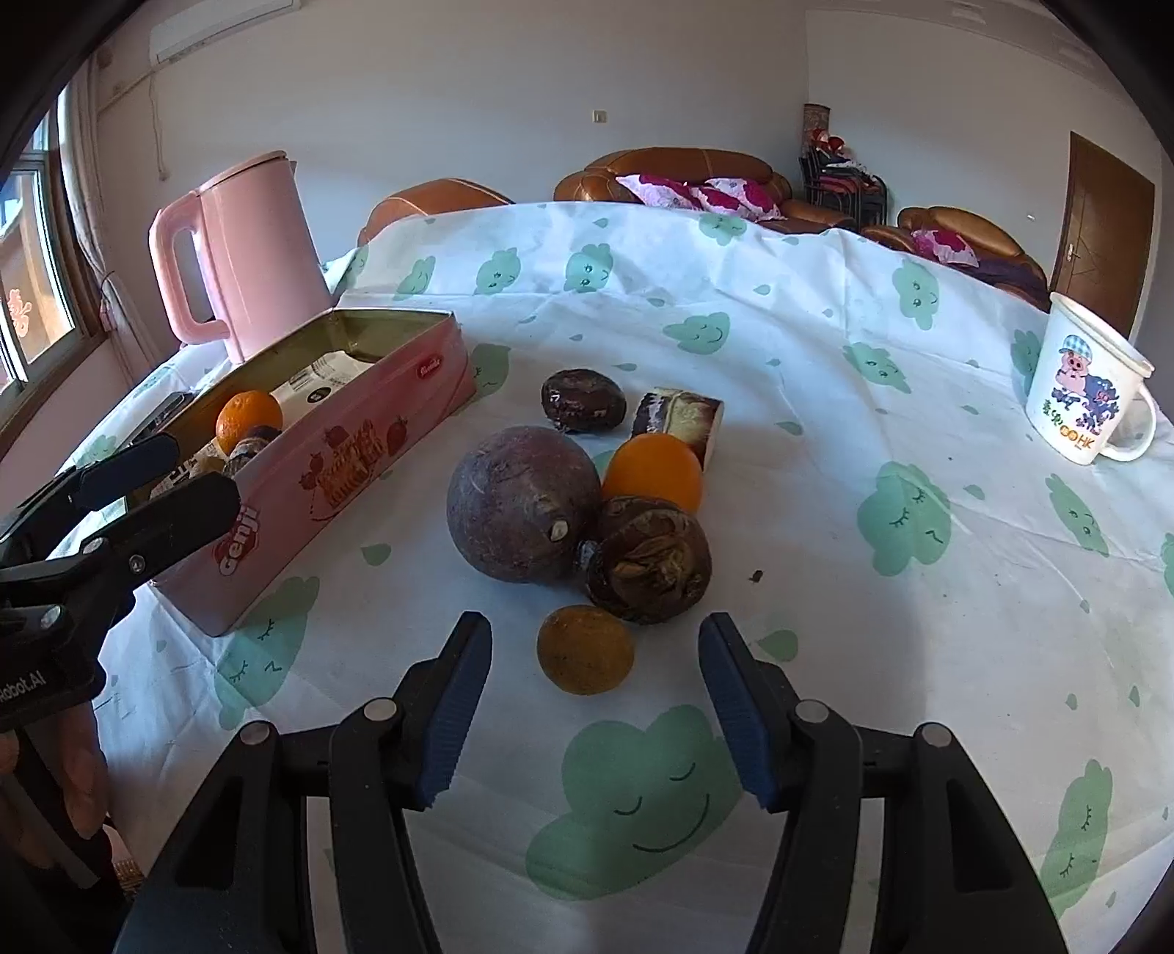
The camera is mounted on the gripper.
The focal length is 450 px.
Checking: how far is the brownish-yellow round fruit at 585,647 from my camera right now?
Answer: About 0.115 m
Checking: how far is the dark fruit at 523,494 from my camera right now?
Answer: About 0.122 m
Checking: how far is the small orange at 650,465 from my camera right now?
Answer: About 0.147 m
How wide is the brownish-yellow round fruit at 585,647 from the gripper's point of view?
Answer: About 0.026 m
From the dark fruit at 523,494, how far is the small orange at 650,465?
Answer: About 0.046 m
